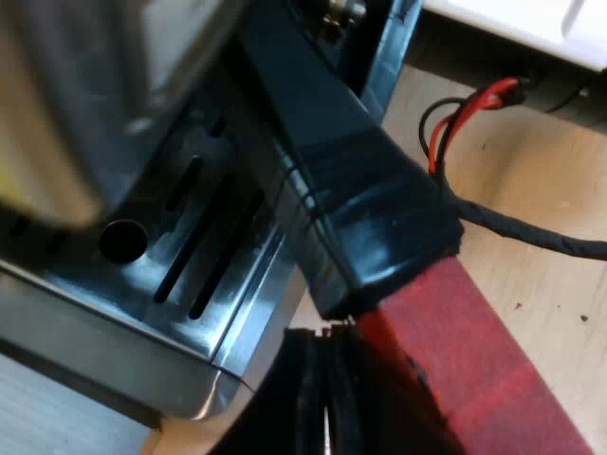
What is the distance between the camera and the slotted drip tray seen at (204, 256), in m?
0.234 meters.
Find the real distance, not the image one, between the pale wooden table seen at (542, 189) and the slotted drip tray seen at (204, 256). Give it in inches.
They're about 8.5 inches apart.
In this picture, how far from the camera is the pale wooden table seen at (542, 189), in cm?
Depth: 34.6 centimeters.
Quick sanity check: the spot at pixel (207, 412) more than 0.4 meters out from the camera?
No.
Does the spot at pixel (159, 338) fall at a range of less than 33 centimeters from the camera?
Yes.
